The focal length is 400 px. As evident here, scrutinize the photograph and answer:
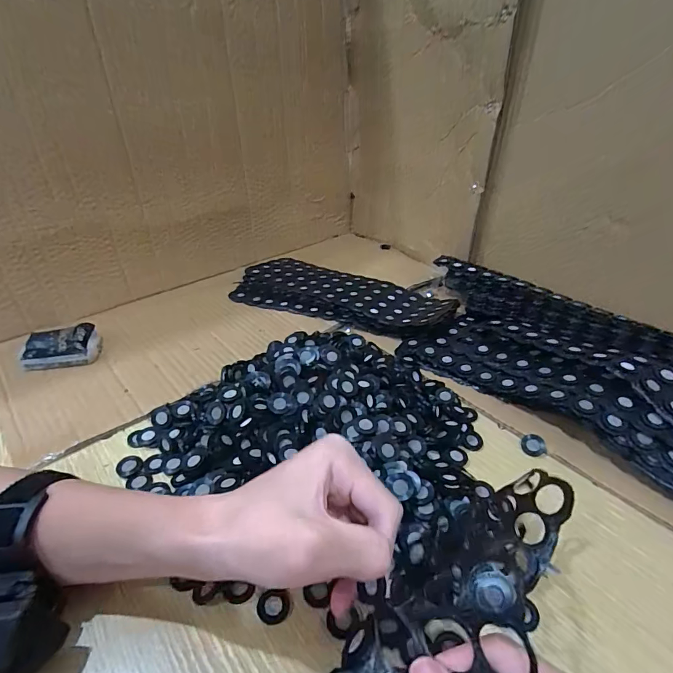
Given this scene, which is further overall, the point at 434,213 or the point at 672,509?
the point at 434,213

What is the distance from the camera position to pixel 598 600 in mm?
250

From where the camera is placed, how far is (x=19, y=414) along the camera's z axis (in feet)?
1.20

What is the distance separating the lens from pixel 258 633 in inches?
9.05

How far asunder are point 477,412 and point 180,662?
0.29m

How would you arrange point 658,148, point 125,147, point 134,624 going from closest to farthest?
point 134,624
point 658,148
point 125,147

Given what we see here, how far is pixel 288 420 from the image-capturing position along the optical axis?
31.9cm

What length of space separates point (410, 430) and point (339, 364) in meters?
0.09

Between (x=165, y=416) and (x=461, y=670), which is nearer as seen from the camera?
(x=461, y=670)

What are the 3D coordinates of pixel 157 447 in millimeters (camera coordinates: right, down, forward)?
(-151, 94, 340)

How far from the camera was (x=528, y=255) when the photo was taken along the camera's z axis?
0.53 meters

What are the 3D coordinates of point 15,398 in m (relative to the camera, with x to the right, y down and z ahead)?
(-0.309, 0.059, 0.387)

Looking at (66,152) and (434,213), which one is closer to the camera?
(66,152)

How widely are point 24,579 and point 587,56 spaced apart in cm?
65.0

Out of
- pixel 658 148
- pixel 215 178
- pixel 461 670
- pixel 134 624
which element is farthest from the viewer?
pixel 215 178

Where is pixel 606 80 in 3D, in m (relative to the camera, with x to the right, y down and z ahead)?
(0.288, -0.272, 0.429)

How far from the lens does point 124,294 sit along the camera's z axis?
545 mm

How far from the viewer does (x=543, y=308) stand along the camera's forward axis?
0.46 meters

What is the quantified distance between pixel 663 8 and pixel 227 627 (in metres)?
0.62

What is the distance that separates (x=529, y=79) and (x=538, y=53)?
25 mm

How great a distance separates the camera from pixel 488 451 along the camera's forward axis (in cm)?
34.7

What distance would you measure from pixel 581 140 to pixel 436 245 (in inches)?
9.24

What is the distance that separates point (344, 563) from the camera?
0.17 meters
